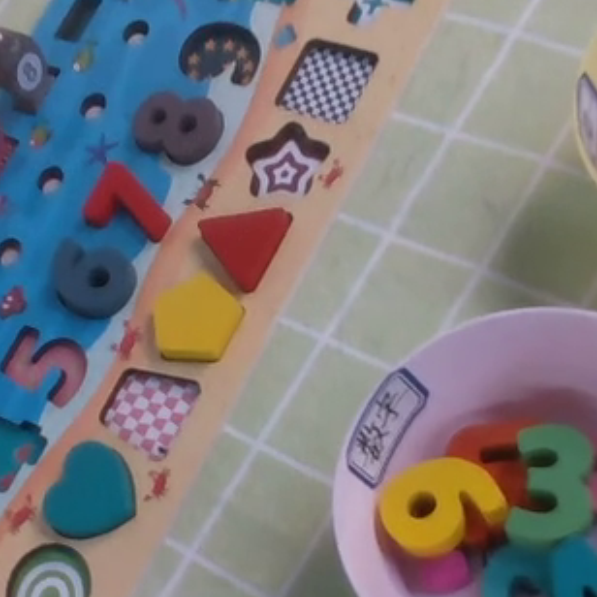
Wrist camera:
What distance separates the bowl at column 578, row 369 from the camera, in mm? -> It's roughly 375 millimeters from the lens.
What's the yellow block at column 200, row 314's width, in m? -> About 0.036 meters across.
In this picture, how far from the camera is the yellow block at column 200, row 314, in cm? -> Close to 44.9 centimeters.
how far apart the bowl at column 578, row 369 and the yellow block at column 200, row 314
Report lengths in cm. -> The distance is about 14.5 centimeters.
